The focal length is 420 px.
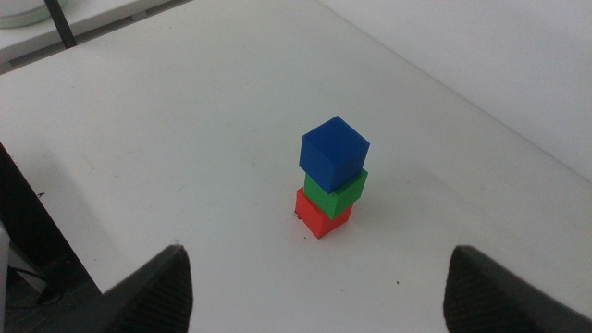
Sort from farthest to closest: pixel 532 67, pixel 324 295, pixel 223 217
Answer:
pixel 532 67, pixel 223 217, pixel 324 295

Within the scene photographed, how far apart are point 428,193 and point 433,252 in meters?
0.093

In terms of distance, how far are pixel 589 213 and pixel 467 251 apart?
0.617 metres

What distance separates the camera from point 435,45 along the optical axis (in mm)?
696

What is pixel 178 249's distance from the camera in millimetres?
113

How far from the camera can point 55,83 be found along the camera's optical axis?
0.645 meters

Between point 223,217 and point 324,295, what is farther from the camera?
point 223,217

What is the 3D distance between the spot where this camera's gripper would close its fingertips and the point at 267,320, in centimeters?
36.7

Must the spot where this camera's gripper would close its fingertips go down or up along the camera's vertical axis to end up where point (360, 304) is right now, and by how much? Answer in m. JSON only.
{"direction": "down", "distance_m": 0.124}

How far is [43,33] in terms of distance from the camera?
2.348ft

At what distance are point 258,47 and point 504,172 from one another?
1.491ft

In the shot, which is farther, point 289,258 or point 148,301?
point 289,258

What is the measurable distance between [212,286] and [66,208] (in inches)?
8.30

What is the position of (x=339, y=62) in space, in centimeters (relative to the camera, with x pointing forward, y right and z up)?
(74.8, 9.0, 19.0)

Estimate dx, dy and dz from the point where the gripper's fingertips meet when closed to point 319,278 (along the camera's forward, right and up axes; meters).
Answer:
(0.375, 0.028, -0.098)

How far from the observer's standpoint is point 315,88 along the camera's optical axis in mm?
699

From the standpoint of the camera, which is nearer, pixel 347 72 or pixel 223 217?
pixel 223 217

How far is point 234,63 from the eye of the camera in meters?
0.716

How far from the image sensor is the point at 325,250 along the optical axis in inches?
20.40

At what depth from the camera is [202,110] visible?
0.640m

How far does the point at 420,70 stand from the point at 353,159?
0.407m

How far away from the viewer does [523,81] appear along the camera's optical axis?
24.35 inches

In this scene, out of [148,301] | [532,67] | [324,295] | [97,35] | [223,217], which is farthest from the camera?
[97,35]

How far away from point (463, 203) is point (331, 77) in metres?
0.300

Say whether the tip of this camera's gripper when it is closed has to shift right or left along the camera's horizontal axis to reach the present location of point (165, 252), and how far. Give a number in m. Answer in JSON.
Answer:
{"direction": "left", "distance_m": 0.040}

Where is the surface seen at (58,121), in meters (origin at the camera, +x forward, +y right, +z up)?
(0.601, -0.330, 0.067)

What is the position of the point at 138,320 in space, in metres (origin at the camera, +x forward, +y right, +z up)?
(0.082, -0.030, -0.030)
